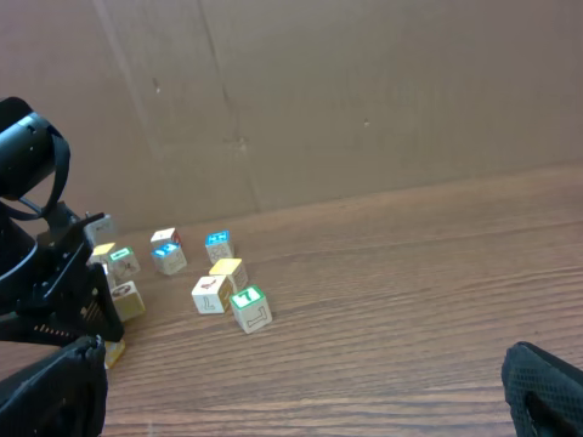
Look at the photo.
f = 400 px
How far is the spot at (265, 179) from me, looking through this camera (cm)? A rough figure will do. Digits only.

64

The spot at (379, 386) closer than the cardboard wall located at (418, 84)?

yes

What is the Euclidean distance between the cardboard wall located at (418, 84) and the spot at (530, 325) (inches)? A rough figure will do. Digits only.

14

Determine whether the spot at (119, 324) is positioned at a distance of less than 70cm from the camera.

yes

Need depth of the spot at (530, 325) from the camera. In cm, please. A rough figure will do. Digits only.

31

